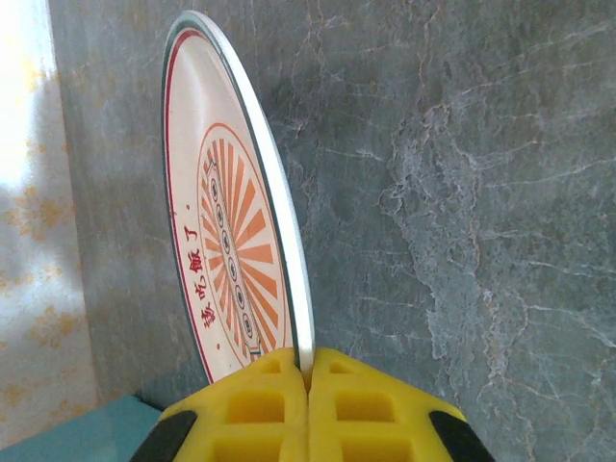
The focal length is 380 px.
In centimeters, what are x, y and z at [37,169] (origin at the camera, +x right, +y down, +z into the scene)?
(-28.8, -6.1, 39.0)

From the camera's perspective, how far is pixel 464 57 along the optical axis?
0.122m

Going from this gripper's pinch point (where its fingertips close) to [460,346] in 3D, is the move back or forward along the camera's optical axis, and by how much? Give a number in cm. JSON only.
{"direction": "forward", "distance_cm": 4.8}

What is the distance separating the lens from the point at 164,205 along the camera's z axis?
0.274 m

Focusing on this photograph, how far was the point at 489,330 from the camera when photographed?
133 mm

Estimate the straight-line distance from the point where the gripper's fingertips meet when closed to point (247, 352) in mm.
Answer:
85

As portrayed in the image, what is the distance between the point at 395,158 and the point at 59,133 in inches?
15.57

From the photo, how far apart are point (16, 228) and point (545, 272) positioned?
1.554ft

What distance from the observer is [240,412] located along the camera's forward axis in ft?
0.232

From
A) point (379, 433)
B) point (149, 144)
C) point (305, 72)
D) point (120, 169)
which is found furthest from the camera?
point (120, 169)

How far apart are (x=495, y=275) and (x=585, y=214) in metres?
0.033

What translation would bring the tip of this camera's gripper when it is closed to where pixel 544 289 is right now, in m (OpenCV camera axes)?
(0.074, -0.016, 0.026)

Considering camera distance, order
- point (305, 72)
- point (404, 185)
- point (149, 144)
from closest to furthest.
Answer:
point (404, 185), point (305, 72), point (149, 144)

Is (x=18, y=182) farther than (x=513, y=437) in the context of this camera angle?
Yes

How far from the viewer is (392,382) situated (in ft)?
0.240

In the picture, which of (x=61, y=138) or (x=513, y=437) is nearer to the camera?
(x=513, y=437)

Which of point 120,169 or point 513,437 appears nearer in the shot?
point 513,437

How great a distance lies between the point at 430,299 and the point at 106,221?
1.071 ft

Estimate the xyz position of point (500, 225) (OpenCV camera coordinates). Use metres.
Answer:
(0.063, -0.001, 0.124)

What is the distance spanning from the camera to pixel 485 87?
11.9 cm

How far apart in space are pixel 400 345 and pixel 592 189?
0.300 feet

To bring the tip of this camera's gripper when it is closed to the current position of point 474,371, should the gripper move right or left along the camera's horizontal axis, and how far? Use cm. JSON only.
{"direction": "right", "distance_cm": 6.0}

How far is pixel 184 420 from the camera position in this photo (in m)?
0.061

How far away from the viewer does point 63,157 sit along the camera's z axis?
1.320 feet

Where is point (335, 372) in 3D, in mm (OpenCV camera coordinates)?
(5, 31, 81)

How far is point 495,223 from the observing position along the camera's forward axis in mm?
125

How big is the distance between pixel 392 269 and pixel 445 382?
0.049 metres
